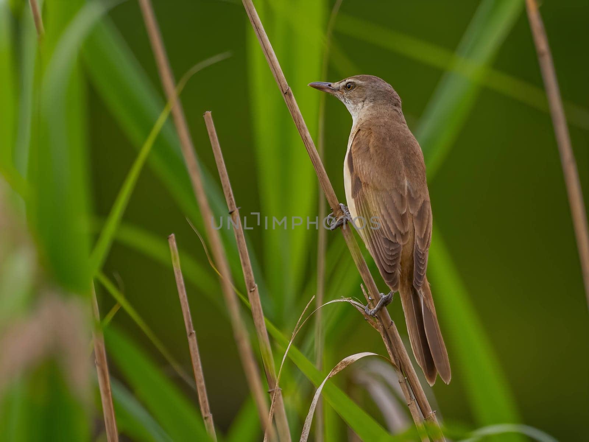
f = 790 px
Along the camera's viewing axis, the brown bird is 411 mm out.
The breadth of the brown bird is about 53 mm.
